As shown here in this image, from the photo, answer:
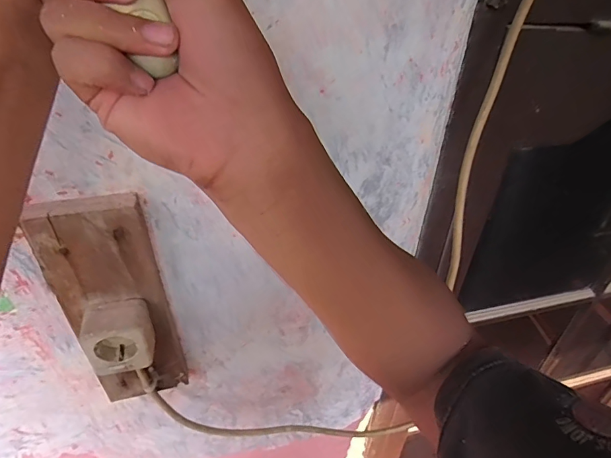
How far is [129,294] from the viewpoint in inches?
17.46

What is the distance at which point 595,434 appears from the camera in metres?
0.232

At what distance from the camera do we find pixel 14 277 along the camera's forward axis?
426 mm

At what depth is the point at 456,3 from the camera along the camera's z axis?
14.05 inches

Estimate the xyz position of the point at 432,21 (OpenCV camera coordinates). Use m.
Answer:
(0.112, -0.181, 0.363)

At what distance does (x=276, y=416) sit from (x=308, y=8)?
61.4 centimetres

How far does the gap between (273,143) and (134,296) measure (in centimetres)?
31.5

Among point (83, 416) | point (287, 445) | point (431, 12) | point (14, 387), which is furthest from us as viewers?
point (287, 445)

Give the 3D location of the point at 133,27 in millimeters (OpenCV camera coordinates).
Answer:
(-72, -85, 181)

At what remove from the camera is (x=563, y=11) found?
41.7 centimetres

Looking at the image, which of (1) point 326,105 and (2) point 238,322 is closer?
(1) point 326,105

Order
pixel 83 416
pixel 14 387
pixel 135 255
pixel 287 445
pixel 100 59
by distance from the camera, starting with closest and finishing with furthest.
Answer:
pixel 100 59
pixel 135 255
pixel 14 387
pixel 83 416
pixel 287 445

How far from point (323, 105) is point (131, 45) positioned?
0.752 feet

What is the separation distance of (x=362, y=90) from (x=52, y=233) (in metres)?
0.301

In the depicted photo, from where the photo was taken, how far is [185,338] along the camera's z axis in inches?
21.22

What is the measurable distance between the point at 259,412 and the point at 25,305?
38.5 centimetres

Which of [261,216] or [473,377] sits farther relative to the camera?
[473,377]

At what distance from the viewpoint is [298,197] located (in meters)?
0.216

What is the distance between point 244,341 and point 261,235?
375mm

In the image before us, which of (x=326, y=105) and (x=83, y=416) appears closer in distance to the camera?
(x=326, y=105)

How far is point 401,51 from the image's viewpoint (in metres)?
0.374

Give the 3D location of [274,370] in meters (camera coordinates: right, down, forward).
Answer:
(-0.045, 0.209, 0.637)

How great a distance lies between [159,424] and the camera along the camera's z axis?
25.19 inches
